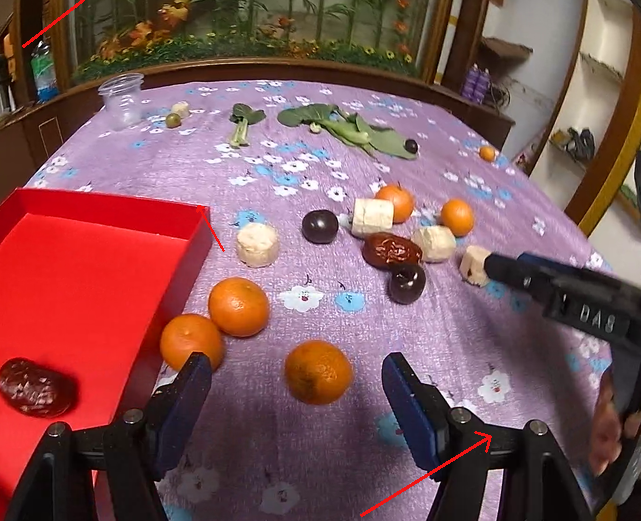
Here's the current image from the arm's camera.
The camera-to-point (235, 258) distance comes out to 0.202 m.
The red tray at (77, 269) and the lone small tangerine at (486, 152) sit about 0.622 m from each other.
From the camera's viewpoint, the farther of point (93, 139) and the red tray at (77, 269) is point (93, 139).
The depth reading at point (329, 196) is 0.274 m.
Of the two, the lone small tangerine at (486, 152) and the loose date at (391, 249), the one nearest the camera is the loose date.
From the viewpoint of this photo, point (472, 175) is 0.394 m away.
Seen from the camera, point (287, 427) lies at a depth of 0.128 m.
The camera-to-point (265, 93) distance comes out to 0.507 m.
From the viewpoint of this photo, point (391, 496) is 0.107 m away.
